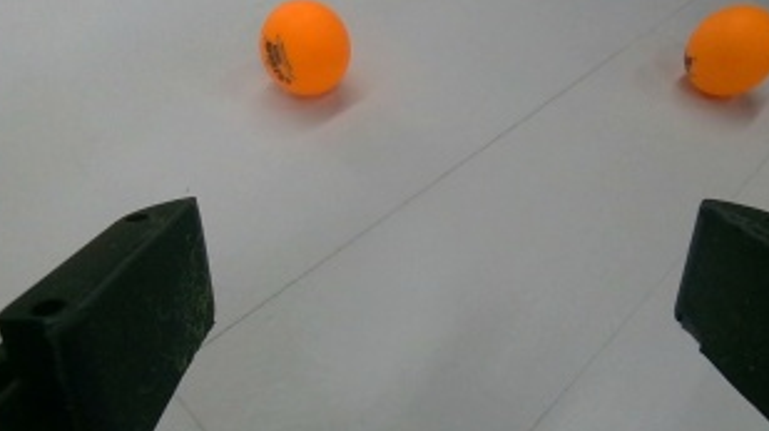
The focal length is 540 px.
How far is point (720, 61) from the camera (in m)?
0.244
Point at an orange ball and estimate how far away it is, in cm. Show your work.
Location: (735, 41)
Edge pixels: (732, 6), (732, 95)
Apparent span = 95 - 6 = 89 px
True span ≈ 3.9 cm
Distance from the camera = focal length × true span / apparent span = 540 × 3.9 / 89 = 23.7 cm
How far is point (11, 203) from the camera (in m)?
0.204
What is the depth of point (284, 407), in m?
0.160
